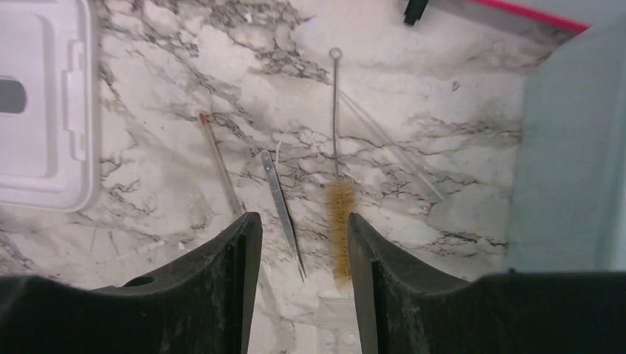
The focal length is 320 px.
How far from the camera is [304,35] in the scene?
0.893ft

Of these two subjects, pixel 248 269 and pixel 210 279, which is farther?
pixel 248 269

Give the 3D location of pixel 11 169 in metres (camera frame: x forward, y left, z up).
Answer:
(0.315, 0.302, 0.009)

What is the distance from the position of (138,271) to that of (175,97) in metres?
0.179

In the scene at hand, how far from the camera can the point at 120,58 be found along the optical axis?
298 mm

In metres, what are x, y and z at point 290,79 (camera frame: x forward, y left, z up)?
(0.278, 0.021, 0.087)

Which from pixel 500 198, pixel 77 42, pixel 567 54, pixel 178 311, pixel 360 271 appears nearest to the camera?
pixel 178 311

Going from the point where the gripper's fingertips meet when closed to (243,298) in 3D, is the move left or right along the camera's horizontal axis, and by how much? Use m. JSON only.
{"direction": "left", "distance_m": 0.020}

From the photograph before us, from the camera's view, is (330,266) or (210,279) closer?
(210,279)

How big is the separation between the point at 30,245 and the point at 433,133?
0.422 meters

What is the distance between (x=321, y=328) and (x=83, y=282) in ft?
0.833

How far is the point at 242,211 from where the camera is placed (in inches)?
11.77

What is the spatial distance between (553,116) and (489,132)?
5.8cm

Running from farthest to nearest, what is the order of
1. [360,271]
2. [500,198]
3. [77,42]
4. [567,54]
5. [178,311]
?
[77,42] > [500,198] > [567,54] > [360,271] > [178,311]

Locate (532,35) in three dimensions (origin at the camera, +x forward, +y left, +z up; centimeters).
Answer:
(24.8, -17.1, 11.2)

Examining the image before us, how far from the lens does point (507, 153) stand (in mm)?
261

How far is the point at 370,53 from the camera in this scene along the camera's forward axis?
266 millimetres

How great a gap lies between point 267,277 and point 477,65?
26.0 centimetres

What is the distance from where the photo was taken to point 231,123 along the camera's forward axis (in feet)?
0.953

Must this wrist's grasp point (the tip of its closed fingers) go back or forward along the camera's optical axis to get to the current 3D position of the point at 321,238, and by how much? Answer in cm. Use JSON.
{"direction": "forward", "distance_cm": 14.3}

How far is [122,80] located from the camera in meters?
0.300

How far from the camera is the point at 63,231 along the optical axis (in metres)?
0.329

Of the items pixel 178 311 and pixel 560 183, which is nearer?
pixel 178 311

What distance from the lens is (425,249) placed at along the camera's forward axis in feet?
0.920

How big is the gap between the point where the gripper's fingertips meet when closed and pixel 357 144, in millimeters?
143

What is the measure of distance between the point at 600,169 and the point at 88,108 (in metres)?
0.390

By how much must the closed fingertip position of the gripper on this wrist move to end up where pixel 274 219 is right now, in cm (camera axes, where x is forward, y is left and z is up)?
(14.7, 3.2, -1.9)
